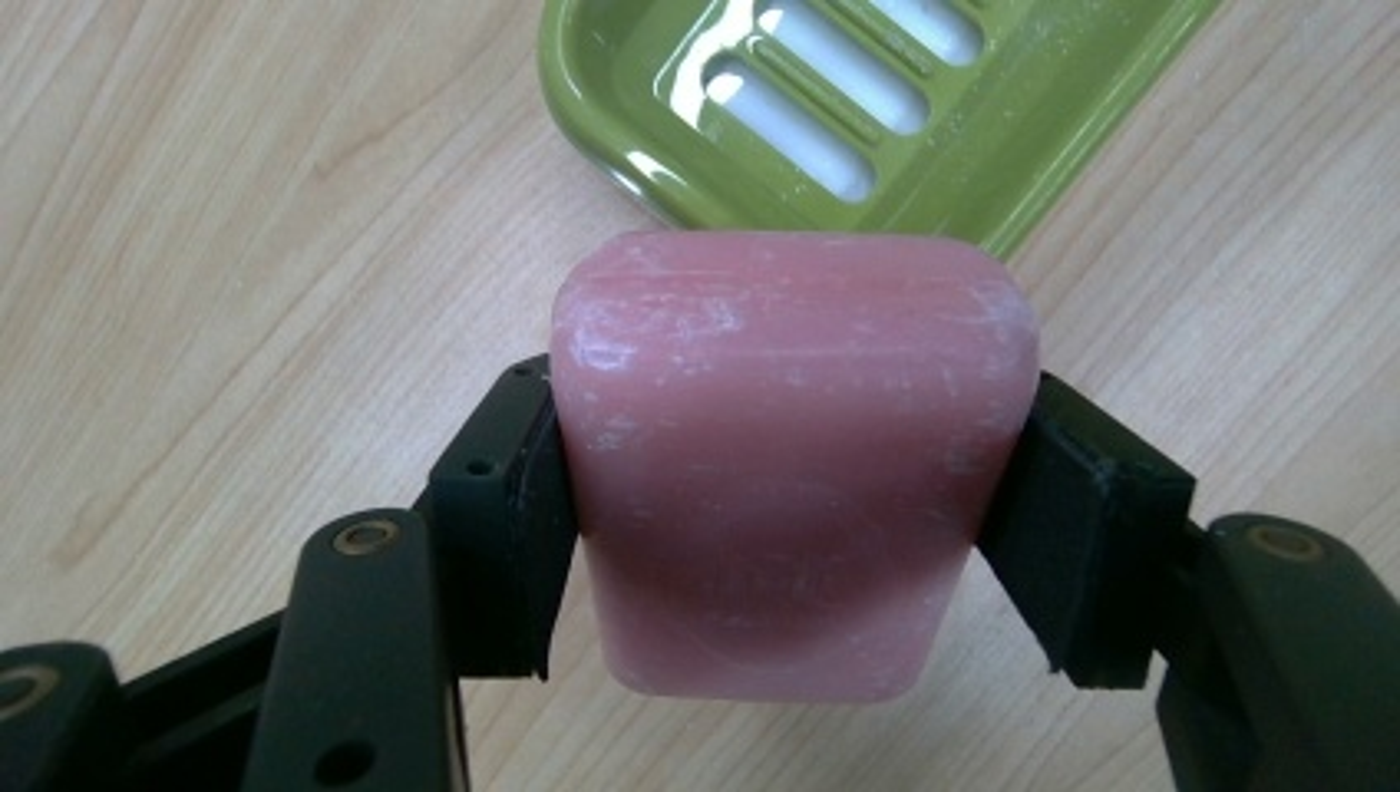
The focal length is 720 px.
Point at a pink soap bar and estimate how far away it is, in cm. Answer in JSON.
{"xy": [794, 374], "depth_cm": 7.7}
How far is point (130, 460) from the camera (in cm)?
17.2
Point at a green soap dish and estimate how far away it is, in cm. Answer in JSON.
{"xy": [906, 117], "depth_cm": 14.8}
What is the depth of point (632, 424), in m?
0.080
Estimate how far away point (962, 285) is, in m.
0.079
